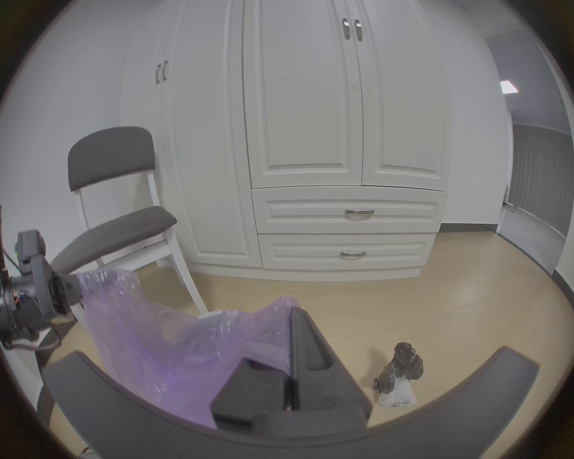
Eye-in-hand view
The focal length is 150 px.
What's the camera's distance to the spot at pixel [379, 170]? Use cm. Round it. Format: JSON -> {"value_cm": 47}
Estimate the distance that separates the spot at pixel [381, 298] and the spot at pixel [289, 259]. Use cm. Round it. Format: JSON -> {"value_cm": 44}
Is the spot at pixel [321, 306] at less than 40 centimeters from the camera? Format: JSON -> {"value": false}
